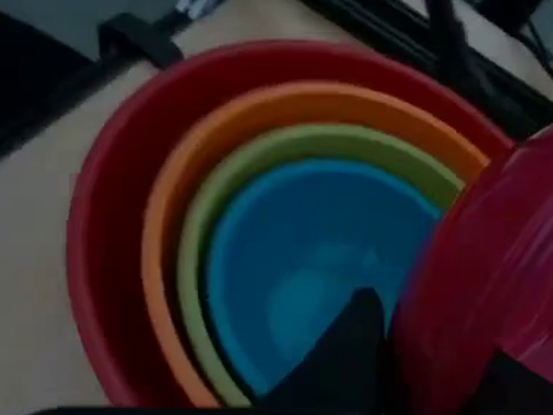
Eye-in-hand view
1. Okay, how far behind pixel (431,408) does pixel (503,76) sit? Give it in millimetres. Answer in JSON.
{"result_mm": 420}
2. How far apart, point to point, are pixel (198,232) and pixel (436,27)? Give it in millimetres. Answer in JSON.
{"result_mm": 310}
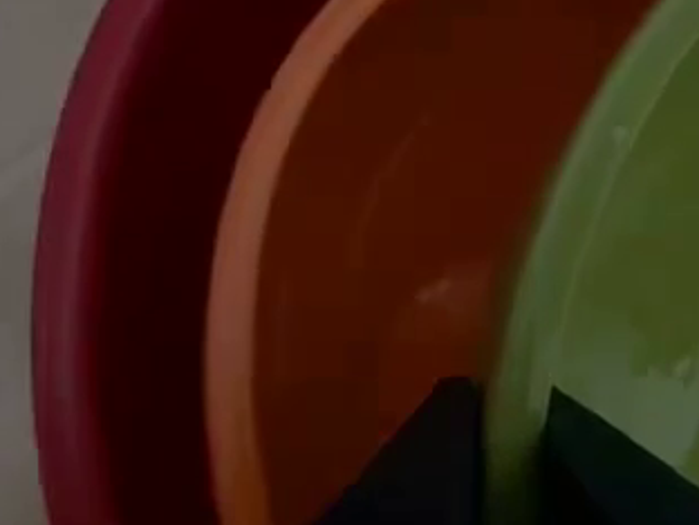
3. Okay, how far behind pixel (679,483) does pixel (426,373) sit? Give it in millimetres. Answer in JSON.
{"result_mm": 100}
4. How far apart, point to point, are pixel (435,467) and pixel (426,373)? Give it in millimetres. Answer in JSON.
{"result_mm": 94}
